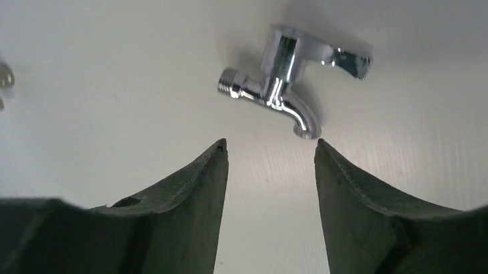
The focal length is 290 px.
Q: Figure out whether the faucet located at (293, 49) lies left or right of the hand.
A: Right
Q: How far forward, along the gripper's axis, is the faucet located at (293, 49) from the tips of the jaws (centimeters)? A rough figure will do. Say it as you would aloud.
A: Six centimetres
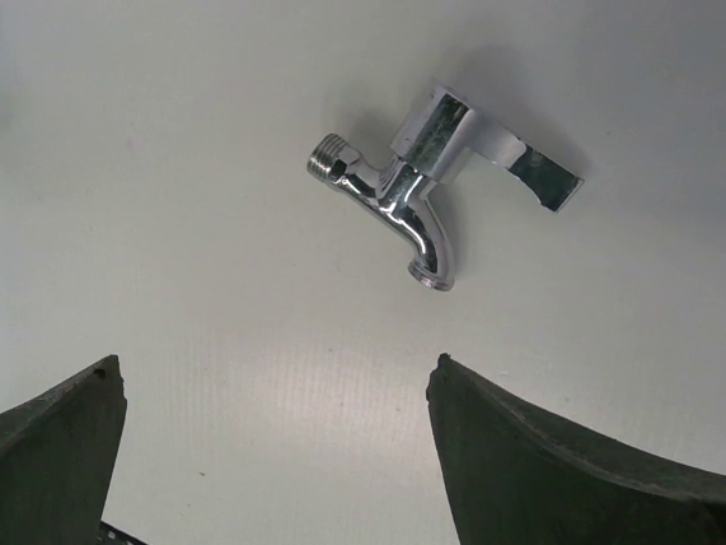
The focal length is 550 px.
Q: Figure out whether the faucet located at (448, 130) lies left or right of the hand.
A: Right
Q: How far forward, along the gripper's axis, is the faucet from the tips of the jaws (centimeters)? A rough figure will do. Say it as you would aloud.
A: Nine centimetres
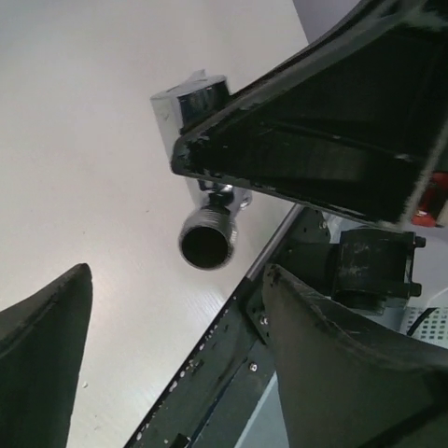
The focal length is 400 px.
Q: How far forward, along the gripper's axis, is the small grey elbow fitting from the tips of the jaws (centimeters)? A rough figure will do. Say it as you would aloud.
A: Four centimetres
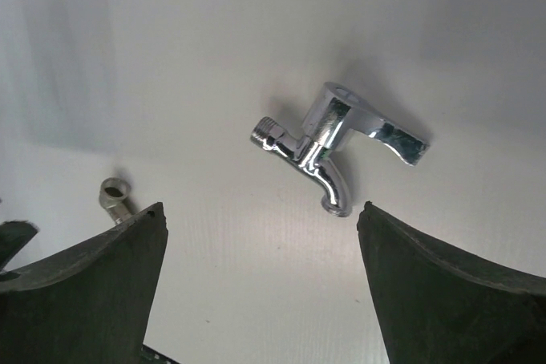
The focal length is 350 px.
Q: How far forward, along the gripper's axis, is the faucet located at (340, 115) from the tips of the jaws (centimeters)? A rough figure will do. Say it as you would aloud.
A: Six centimetres
